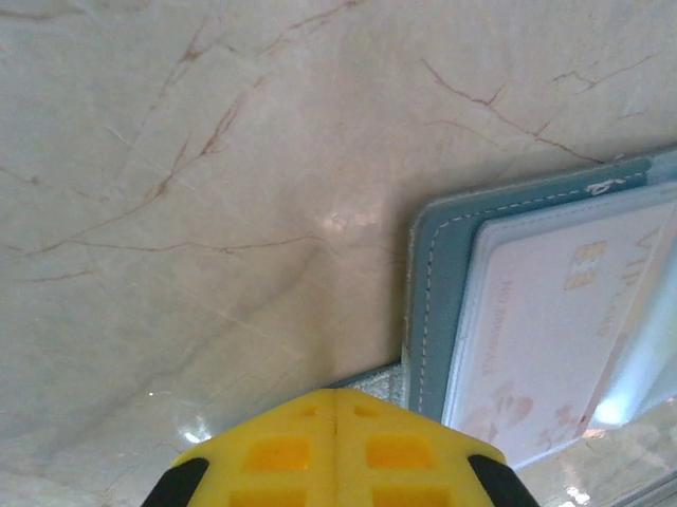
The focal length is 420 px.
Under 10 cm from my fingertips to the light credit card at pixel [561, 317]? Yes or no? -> yes
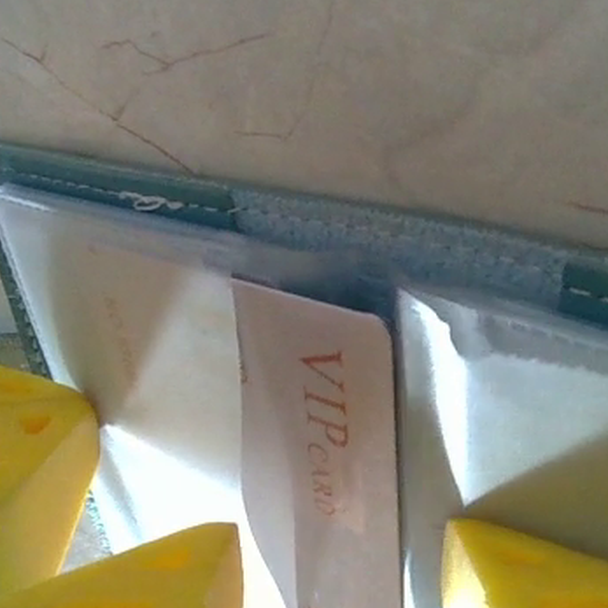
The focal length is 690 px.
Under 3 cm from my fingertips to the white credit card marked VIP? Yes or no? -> yes
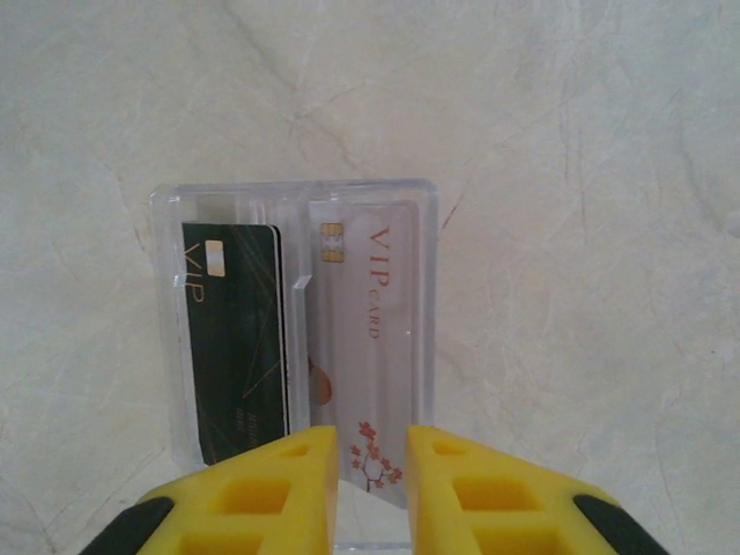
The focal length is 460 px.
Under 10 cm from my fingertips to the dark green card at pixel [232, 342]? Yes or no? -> yes
